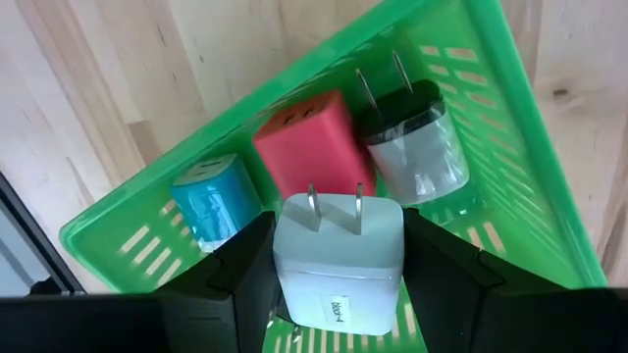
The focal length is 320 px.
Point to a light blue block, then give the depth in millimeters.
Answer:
(209,199), 123 millimeters

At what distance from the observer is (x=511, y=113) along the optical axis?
0.071 metres

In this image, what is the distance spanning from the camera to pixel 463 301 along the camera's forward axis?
0.216ft

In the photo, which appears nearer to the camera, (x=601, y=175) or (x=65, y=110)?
(x=601, y=175)

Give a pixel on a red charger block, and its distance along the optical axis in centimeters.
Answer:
(313,147), 10.4 centimeters

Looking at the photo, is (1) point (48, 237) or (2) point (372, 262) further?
(1) point (48, 237)

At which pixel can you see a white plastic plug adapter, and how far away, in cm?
(338, 264), 8.6 cm

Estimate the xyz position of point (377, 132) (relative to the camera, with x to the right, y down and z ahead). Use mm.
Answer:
(21, -13, 105)

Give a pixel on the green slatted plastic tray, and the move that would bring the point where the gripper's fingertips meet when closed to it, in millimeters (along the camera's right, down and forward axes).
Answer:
(510, 127), offset (37, -29, -33)

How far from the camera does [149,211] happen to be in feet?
0.449

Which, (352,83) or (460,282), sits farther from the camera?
(352,83)

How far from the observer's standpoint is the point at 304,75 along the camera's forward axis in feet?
0.247

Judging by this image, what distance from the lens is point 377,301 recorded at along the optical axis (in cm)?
9.2

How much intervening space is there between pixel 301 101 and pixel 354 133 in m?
0.024

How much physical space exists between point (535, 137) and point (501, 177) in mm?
36

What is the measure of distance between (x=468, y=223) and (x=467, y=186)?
18 millimetres

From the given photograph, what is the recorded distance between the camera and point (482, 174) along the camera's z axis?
0.404ft

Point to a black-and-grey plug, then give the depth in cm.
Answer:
[417,147], 10.2 cm

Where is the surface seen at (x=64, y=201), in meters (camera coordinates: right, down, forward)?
(-0.148, 0.017, 0.189)

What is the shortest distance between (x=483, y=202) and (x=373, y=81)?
0.237ft

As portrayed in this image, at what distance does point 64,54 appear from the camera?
5.68 inches

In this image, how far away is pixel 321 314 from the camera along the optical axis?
0.331 ft
